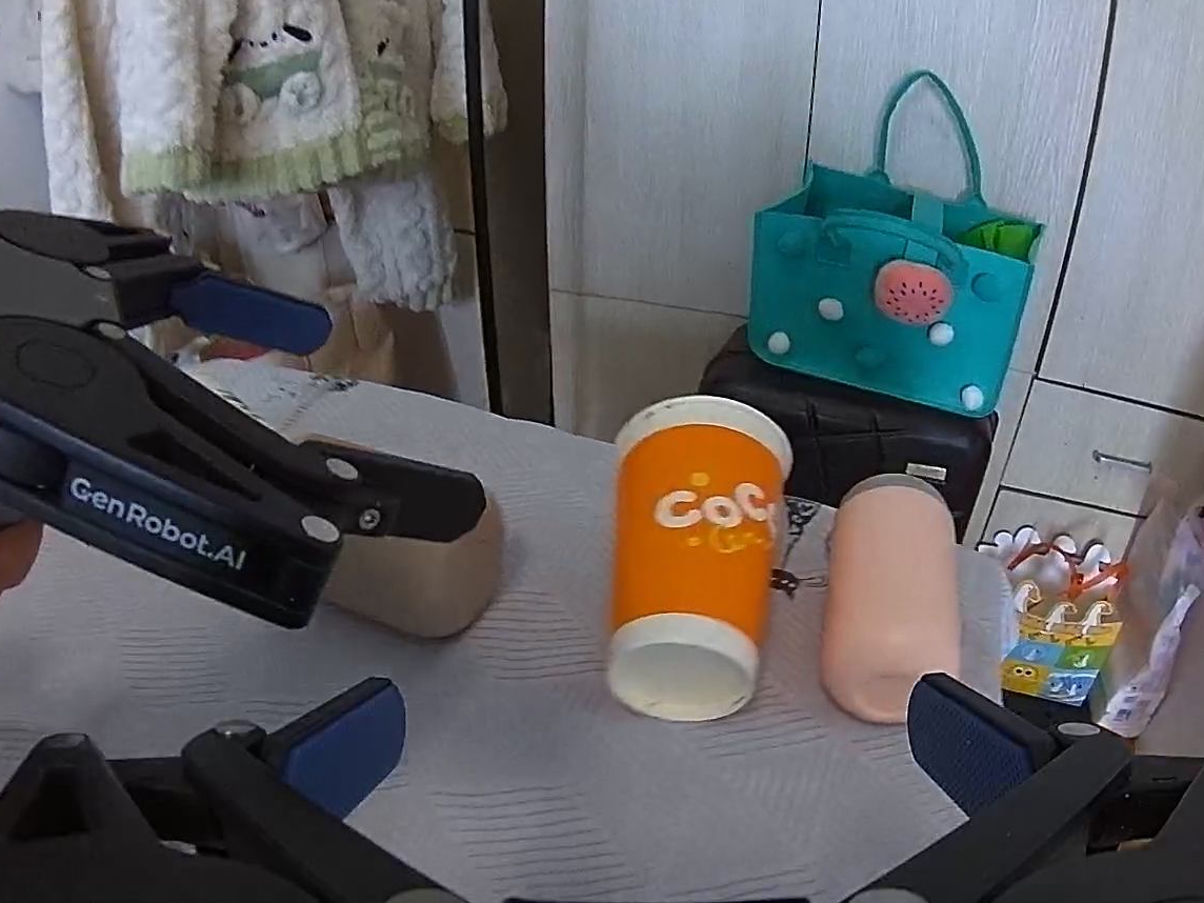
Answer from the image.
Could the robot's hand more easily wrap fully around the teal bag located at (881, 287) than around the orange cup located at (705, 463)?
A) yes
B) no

B

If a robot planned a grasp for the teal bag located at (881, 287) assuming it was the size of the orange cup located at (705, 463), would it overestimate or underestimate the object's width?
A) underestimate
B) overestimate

A

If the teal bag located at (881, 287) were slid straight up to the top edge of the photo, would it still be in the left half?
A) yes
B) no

B

